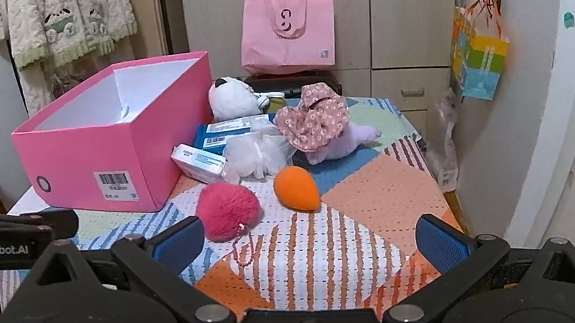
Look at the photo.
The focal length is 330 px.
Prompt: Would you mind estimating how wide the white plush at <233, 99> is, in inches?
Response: 3 in.

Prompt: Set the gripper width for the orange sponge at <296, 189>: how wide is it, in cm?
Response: 4 cm.

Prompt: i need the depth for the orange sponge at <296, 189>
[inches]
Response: 12 in.

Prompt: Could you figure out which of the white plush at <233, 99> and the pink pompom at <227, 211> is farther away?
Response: The white plush.

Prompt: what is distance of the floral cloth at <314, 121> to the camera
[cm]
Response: 35 cm.

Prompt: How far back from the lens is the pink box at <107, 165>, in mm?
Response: 295 mm.

